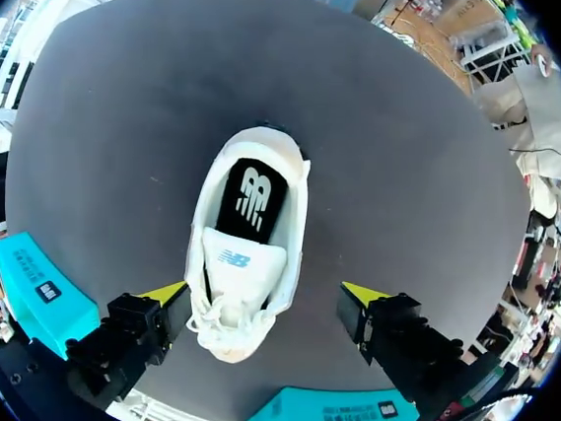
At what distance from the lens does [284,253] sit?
159mm

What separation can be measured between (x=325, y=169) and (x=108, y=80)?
372 mm

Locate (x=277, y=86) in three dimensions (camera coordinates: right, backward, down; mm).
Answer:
(-1, -221, -150)

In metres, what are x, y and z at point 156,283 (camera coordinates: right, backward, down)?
(-0.183, -0.257, 0.110)

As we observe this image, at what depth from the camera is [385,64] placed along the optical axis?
0.713 ft

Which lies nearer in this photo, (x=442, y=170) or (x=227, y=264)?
(x=227, y=264)

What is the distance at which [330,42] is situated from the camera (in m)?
0.211

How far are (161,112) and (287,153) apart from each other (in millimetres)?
204

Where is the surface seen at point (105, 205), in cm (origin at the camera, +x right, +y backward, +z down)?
(-26.5, -23.6, -0.6)

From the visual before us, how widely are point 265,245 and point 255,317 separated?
6.8cm

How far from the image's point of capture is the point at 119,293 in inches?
10.23

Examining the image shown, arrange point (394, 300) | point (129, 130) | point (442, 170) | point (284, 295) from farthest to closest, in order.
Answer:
point (442, 170) > point (129, 130) > point (284, 295) > point (394, 300)

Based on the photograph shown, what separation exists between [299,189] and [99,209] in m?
0.310

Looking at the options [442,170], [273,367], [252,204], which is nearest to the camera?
[252,204]

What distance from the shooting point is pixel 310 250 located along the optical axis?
0.254 metres

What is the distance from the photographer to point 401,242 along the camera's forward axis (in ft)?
0.846

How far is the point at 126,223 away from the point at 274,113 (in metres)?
0.254

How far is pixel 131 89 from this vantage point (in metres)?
0.210

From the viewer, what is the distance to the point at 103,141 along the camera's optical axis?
220 mm

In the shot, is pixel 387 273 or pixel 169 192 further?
pixel 387 273

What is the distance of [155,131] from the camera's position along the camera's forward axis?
224 mm

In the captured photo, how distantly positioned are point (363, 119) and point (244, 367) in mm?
426

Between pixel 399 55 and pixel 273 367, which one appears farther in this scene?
pixel 273 367
